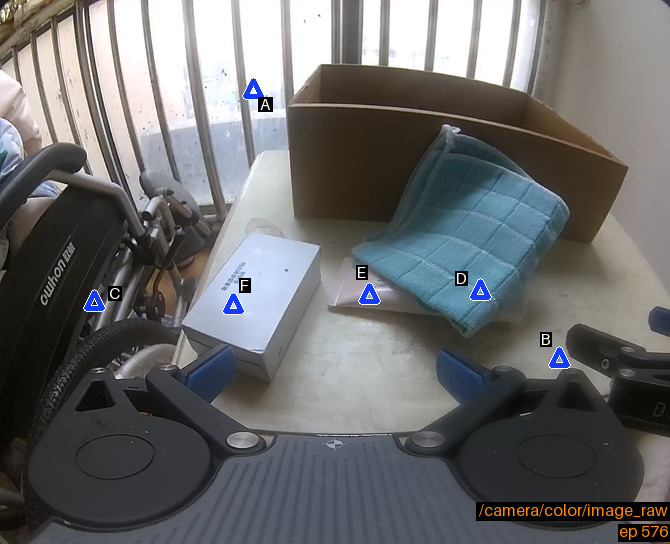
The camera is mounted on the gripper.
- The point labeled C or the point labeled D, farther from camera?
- The point labeled C
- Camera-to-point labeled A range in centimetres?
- About 68.0 cm
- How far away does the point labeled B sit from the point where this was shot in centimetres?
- About 20.7 cm
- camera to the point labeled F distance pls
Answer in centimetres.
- About 18.1 cm
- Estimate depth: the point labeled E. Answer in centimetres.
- About 22.0 cm
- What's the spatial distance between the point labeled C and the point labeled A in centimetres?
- About 63.6 cm
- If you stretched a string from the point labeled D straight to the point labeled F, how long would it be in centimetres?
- About 15.6 cm
